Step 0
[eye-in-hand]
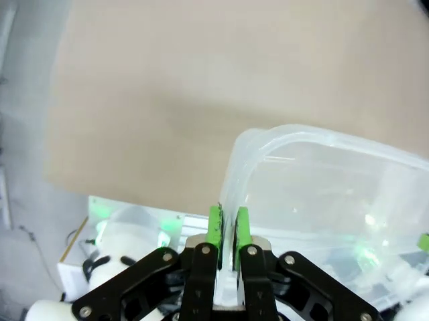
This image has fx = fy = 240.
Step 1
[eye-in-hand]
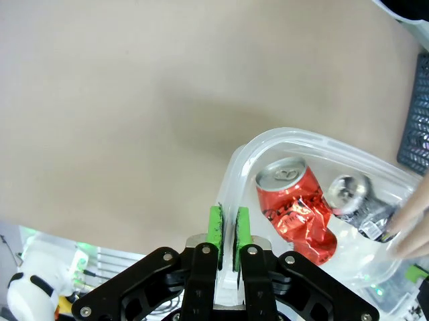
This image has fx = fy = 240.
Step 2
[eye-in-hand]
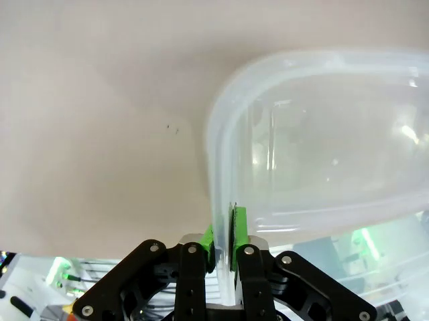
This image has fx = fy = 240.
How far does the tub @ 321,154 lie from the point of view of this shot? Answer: 19.8 cm.
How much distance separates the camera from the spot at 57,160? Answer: 21.3 cm.
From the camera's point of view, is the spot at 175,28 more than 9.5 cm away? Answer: Yes.
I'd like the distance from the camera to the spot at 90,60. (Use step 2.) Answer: 17.0 cm.
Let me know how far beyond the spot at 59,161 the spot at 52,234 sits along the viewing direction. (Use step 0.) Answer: 98.7 cm.
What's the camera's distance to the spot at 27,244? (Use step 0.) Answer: 136.5 cm.
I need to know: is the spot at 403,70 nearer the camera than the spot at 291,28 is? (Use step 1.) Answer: No.
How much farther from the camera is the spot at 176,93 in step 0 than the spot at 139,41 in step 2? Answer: 20.2 cm.
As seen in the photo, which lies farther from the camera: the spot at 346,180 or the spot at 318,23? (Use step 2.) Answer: The spot at 346,180.
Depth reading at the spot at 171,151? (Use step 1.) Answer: 36.6 cm.
